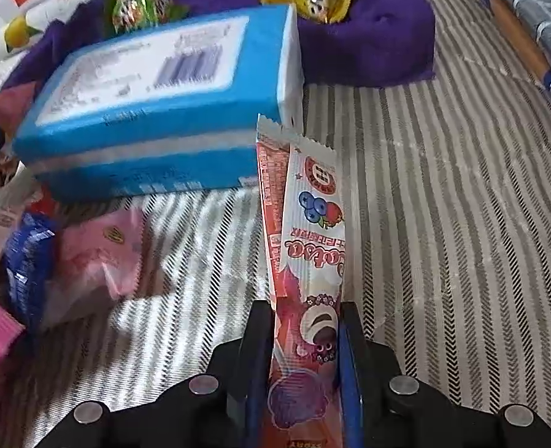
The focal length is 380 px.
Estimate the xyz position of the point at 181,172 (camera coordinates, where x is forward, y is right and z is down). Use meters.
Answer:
(0.182, -0.047, -0.025)

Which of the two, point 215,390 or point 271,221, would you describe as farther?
point 271,221

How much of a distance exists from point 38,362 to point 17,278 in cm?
5.0

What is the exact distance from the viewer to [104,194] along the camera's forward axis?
20.1 cm

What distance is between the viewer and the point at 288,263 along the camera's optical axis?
110 mm

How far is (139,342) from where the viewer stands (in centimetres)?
15.3

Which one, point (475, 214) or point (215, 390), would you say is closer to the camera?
point (215, 390)

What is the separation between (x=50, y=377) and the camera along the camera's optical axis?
0.150 metres

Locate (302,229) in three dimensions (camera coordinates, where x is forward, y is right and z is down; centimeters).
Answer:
(11.5, 0.8, 0.2)

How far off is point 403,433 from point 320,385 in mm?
38

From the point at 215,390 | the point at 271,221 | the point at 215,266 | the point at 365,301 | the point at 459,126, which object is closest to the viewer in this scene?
the point at 215,390

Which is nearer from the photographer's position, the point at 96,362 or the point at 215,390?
the point at 215,390

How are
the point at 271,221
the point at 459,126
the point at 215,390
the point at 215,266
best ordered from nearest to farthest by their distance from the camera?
the point at 215,390, the point at 271,221, the point at 215,266, the point at 459,126

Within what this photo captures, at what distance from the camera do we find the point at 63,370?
0.151 meters

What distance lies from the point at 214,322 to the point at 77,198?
4.79 inches

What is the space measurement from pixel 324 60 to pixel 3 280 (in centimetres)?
21.7

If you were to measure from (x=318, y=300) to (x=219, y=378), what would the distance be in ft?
0.131

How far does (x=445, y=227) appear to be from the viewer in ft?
0.510

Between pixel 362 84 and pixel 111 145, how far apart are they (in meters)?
0.151

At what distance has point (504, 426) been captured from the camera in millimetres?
58

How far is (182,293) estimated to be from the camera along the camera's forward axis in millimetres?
162

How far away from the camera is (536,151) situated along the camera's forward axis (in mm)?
170

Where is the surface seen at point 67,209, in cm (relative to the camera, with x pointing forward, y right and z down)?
(21.0, -13.0, -0.8)
